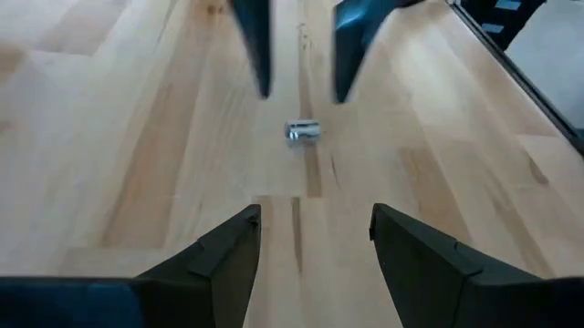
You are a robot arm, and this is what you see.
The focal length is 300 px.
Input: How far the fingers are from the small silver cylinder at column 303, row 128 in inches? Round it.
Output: 4
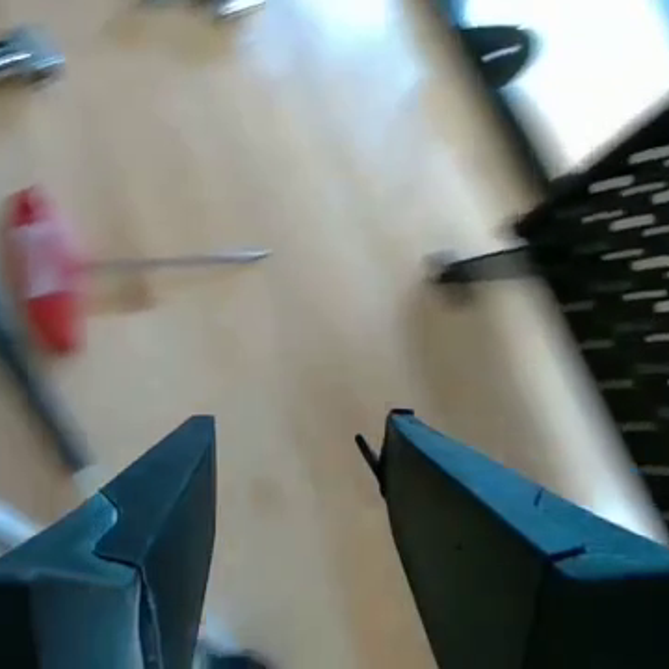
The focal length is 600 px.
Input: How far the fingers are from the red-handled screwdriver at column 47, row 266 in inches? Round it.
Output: 7
